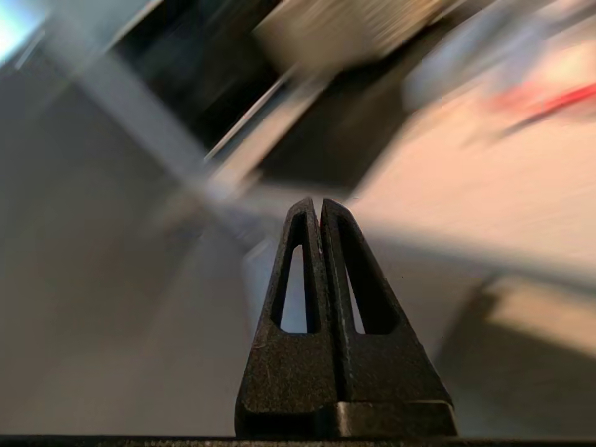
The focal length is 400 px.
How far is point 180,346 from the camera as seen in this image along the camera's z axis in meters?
0.62

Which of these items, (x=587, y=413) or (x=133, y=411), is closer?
(x=133, y=411)

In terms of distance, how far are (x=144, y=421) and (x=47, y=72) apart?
0.50 meters

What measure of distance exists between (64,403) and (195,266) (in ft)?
0.87

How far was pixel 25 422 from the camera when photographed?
1.785 feet

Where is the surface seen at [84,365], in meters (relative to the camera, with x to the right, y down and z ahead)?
(-0.314, 0.209, 0.580)

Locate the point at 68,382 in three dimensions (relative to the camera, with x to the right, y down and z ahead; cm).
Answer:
(-33.1, 22.9, 56.8)

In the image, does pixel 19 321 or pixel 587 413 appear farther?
pixel 587 413

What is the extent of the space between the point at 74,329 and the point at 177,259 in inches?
6.96

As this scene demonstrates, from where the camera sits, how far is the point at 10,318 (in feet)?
1.75

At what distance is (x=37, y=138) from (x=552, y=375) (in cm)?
117.4

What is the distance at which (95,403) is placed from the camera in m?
0.57

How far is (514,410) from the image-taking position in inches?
39.04

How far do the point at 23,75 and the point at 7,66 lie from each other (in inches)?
0.70

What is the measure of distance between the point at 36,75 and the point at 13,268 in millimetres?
254

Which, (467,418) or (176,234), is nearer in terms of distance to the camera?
(176,234)

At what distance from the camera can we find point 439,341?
1212 mm

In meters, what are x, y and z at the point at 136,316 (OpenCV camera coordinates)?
(-0.248, 0.143, 0.610)

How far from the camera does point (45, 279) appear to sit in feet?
1.81

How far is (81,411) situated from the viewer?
56.7 centimetres

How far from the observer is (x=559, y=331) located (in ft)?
3.46
